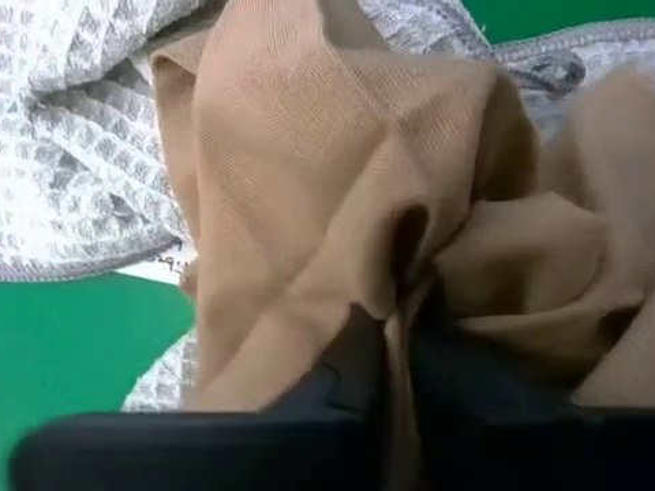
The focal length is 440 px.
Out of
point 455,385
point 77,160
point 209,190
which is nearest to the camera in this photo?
point 455,385

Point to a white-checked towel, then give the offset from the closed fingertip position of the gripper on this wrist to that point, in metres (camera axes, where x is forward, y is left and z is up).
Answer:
(30,137), offset (0.025, 0.103, 0.052)

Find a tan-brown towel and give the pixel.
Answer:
(315,177)

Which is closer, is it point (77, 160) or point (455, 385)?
point (455, 385)

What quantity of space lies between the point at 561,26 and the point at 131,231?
0.144 m

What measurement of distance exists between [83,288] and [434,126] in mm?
122

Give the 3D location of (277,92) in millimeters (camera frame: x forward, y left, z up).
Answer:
(85, 9, 29)

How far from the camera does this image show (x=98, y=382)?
0.148 meters

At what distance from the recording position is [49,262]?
13.5 centimetres

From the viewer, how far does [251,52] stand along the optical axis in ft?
0.285

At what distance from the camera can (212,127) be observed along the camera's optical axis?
9.1 centimetres

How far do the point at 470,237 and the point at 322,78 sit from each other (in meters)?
0.044

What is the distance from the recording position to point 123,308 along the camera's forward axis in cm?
14.6

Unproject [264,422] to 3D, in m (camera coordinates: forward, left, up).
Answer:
(0.035, 0.005, -0.014)

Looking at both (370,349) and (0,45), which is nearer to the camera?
(370,349)

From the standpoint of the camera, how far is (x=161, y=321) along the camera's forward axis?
14.6 cm

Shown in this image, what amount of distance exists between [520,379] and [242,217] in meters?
0.064

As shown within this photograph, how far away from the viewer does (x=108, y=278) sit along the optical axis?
0.471 ft

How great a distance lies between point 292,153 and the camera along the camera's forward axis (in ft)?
0.287
